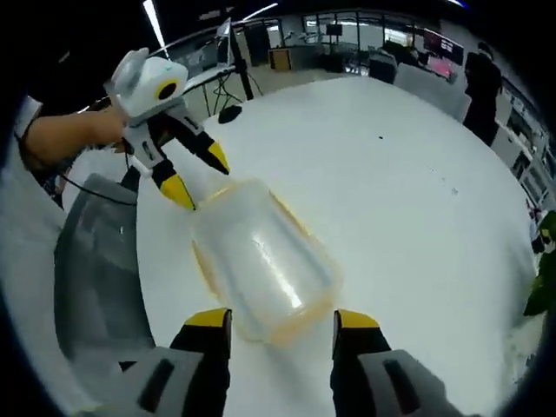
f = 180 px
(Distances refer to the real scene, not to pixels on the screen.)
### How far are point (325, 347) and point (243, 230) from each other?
20 centimetres.

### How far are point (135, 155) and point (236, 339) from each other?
25 centimetres.

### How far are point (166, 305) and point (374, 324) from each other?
28 centimetres.

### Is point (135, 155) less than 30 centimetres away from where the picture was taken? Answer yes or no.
Yes.

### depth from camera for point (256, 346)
18 centimetres.

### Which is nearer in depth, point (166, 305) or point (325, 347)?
Point (325, 347).

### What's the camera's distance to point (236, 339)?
19 centimetres.

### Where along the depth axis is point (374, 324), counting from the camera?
7 centimetres.

